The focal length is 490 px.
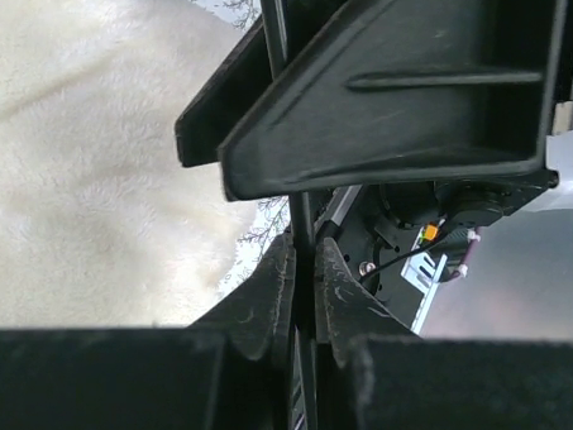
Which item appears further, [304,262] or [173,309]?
[173,309]

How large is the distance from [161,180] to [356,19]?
6.21 inches

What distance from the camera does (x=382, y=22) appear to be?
0.103m

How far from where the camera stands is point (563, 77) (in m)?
0.121

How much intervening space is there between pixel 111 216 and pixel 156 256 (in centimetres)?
2.6

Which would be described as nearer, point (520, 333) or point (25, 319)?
point (25, 319)

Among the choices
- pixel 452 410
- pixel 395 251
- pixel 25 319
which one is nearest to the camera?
pixel 452 410

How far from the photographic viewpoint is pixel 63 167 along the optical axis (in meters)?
0.227

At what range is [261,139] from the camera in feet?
0.335

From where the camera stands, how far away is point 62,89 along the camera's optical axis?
23.9 centimetres

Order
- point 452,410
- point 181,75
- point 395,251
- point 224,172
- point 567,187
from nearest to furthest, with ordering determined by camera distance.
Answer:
1. point 452,410
2. point 224,172
3. point 181,75
4. point 567,187
5. point 395,251

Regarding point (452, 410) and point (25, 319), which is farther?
point (25, 319)

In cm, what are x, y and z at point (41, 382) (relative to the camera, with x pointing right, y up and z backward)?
(-1.6, -1.1, -3.4)

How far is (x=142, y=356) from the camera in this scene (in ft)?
0.113

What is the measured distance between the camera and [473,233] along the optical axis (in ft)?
1.605

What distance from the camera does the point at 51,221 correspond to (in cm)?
21.8

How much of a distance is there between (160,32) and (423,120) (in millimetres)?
197

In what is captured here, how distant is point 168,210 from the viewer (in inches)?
9.28

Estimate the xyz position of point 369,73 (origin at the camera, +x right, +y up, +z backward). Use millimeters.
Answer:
(18, 31, -106)

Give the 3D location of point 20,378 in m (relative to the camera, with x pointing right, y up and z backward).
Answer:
(-0.017, -0.011, -0.034)

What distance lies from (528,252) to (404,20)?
0.512 meters

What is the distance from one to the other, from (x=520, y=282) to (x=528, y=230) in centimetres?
6.4
